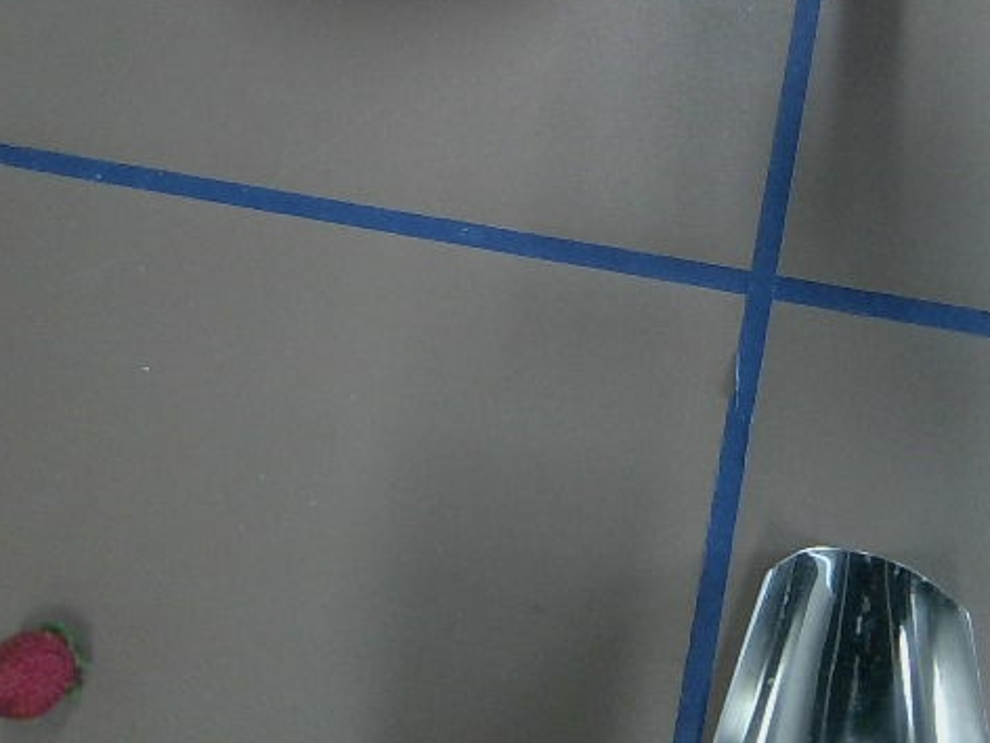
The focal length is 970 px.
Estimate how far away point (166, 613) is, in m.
0.380
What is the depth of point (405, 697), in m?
0.366
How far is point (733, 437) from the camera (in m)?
0.378
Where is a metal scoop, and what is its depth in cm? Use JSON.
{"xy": [854, 683], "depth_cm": 34.0}
